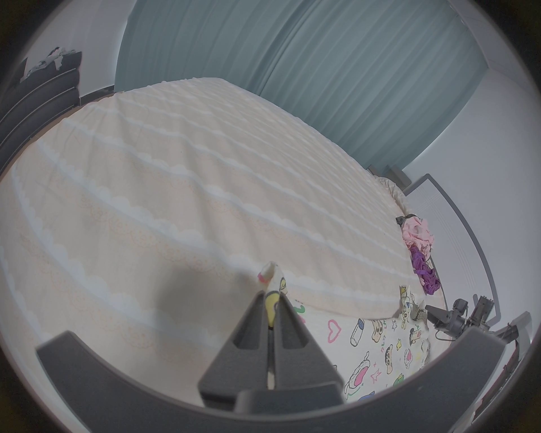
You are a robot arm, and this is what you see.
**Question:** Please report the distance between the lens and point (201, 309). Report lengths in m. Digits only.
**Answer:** 0.101

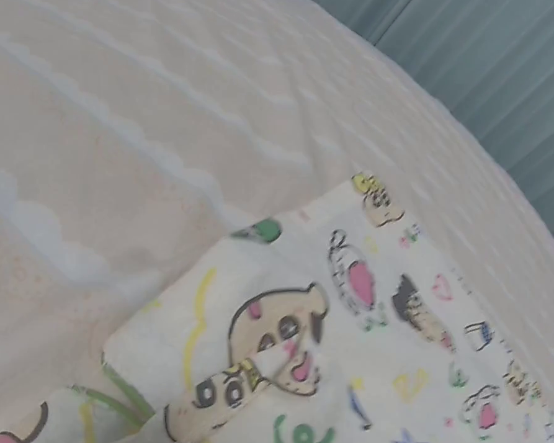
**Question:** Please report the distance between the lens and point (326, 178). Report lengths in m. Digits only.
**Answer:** 0.242

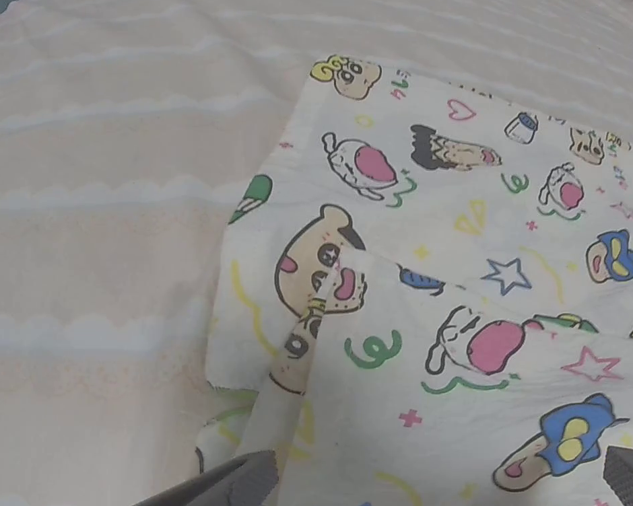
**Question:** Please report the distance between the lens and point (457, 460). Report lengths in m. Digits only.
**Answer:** 0.101

